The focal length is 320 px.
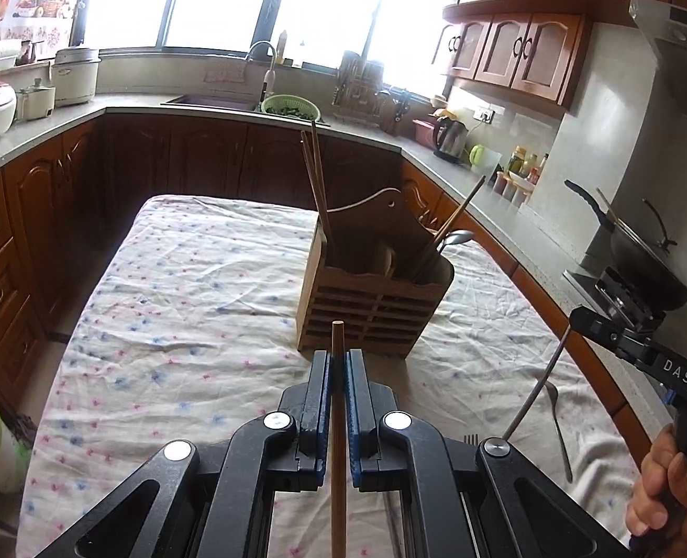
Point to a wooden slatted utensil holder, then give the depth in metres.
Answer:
(376, 300), 0.336 metres

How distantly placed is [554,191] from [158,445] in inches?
49.54

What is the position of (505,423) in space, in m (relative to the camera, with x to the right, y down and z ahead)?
(0.208, 0.184, 0.347)

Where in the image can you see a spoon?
(455, 238)

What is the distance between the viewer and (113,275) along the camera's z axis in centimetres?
36.2

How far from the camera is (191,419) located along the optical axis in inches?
10.00

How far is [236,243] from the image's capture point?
50.3 cm

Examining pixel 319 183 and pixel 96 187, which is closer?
pixel 319 183

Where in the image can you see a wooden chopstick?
(338, 457)

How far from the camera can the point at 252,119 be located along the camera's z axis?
1235 millimetres

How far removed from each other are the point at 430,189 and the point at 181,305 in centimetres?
106.2

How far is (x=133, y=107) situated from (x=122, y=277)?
3.898 feet

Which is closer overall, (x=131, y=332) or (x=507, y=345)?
(x=131, y=332)

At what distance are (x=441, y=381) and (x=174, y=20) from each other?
7.699 ft

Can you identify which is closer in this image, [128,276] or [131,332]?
[131,332]

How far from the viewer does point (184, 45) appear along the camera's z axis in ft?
4.847

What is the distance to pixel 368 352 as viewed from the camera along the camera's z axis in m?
0.388

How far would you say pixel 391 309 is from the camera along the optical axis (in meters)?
0.349

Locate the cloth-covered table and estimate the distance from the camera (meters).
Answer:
(183,310), 0.357 meters

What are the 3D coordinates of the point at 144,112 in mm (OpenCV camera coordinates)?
(-864, -731, 1081)

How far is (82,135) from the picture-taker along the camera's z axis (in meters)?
0.901
